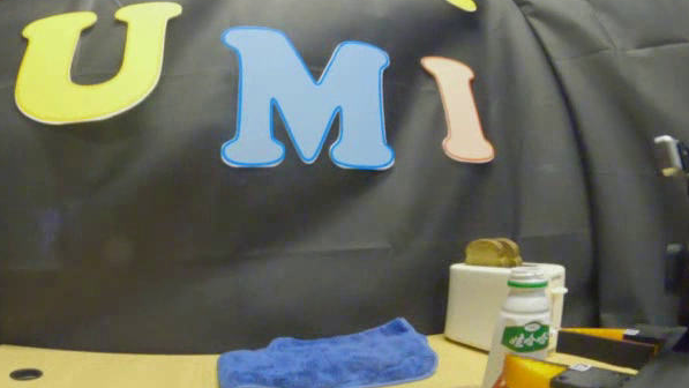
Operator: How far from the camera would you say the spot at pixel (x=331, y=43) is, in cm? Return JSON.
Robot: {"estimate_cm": 77.0}
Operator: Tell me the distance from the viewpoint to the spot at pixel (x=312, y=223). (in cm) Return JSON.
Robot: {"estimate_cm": 69.5}
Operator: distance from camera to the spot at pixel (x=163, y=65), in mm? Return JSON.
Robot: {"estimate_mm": 626}
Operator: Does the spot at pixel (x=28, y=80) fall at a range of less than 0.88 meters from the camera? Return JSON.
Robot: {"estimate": true}
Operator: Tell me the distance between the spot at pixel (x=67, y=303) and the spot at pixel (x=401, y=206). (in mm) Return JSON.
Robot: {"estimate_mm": 688}
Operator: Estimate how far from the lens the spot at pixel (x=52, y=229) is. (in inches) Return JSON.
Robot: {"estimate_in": 19.9}
